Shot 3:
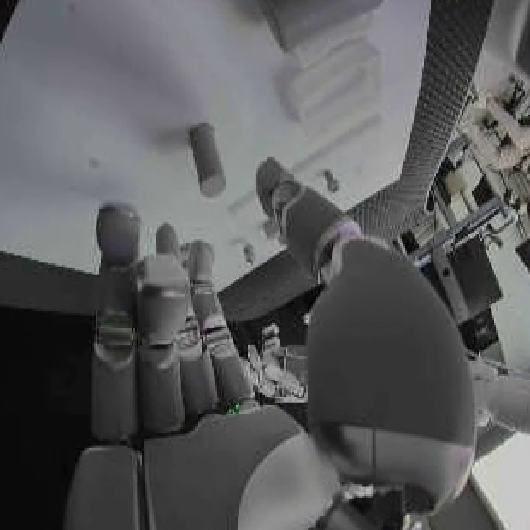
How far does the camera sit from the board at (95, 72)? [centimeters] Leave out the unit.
8.8

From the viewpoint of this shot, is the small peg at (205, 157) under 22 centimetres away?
yes

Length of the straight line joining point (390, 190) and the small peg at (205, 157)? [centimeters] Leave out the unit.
35.3

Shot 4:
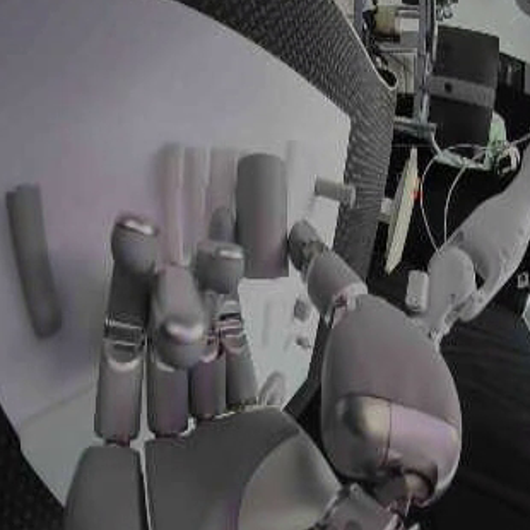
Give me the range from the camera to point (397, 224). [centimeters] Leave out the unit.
116.9

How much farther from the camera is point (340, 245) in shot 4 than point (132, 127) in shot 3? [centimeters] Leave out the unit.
26.2

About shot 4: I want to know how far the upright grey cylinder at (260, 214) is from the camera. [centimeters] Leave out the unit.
13.1

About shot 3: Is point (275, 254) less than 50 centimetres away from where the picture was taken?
yes

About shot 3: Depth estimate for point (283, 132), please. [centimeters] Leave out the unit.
18.2

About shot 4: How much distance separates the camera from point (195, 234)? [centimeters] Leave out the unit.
13.2

